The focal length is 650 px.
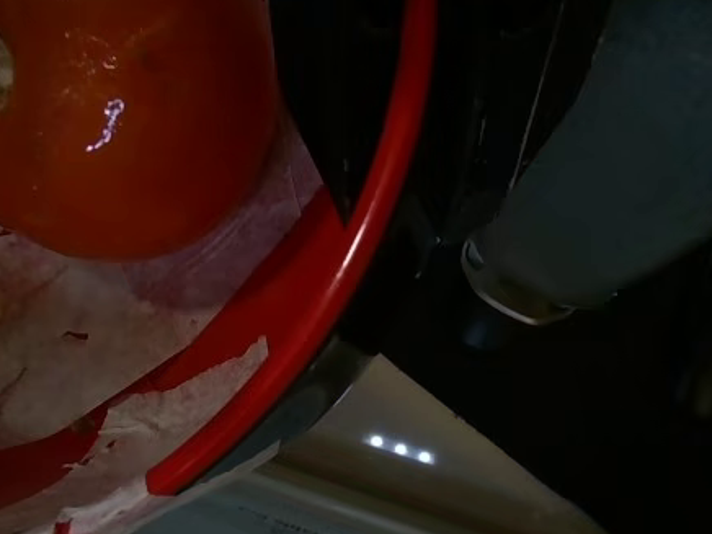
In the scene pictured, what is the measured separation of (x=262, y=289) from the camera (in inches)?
4.55

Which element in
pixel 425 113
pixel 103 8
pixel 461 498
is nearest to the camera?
pixel 425 113

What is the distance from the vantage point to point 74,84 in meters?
0.09

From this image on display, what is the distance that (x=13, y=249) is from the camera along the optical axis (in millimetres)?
139

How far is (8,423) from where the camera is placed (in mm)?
123

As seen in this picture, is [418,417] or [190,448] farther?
[418,417]

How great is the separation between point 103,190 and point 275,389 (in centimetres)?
5.1

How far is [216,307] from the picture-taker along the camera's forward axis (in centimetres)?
12.7

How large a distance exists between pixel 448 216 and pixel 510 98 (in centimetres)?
1.4

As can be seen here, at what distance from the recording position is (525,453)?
56.1 centimetres

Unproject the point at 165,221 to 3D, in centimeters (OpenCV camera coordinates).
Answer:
(-3.1, -0.7, 10.5)

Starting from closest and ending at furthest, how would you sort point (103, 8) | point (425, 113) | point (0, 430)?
1. point (425, 113)
2. point (103, 8)
3. point (0, 430)

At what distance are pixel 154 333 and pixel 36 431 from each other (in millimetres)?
29

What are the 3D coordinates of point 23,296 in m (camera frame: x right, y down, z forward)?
(-0.072, 0.006, 0.138)

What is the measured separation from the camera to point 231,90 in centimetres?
9.9

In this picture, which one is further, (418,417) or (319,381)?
(418,417)

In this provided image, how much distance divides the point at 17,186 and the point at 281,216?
44 millimetres

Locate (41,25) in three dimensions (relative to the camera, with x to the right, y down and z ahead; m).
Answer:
(-0.044, -0.034, 0.093)

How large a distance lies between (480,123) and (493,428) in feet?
1.75

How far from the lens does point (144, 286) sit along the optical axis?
13.2 cm

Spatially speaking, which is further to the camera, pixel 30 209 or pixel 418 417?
pixel 418 417

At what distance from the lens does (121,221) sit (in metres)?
0.10

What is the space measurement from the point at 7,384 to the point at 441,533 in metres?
0.41
